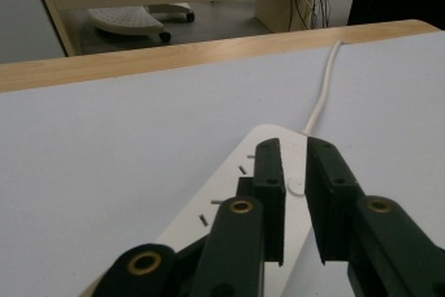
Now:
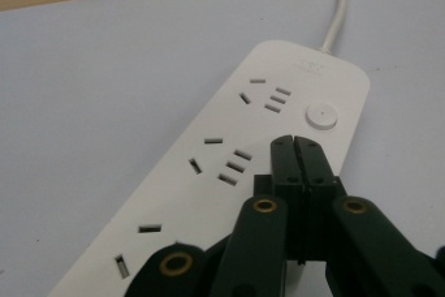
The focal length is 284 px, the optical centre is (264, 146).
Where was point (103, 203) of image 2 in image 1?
[126, 247]
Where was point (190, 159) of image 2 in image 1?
[200, 215]
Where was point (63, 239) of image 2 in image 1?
[93, 274]
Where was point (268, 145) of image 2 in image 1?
hidden
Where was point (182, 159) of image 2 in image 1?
[194, 215]
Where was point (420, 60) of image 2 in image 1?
[384, 140]
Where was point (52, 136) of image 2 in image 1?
[89, 189]
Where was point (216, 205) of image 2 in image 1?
hidden
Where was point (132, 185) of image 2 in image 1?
[149, 233]
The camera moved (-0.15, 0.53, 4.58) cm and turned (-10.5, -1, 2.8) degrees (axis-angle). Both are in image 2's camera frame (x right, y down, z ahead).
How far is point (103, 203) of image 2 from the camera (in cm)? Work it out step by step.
Same point in image 1: (126, 247)
Lens distortion: small
Corrected for the turn = (126, 247) rotated by (10.5, 1, -2.8) degrees = (142, 197)
Shift in x = 142 - 103 = 39 px
Pixels from centre = 142 - 264 = -122 px
Depth = (focal length * move right - pixels from centre * move ahead) / shift = (284 * (-0.15) - (-122) * 4.58) / 39 = (-42.6 - (-558.76)) / 39 = 516.16 / 39 = 13.2 cm
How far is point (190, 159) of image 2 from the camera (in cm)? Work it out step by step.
Same point in image 1: (200, 215)
Lens distortion: small
Corrected for the turn = (200, 215) rotated by (10.5, 1, -2.8) degrees = (209, 164)
Shift in x = 209 - 190 = 19 px
Pixels from centre = 209 - 264 = -55 px
Depth = (focal length * move right - pixels from centre * move ahead) / shift = (284 * (-0.15) - (-55) * 4.58) / 19 = (-42.6 - (-251.9)) / 19 = 209.3 / 19 = 11.0 cm
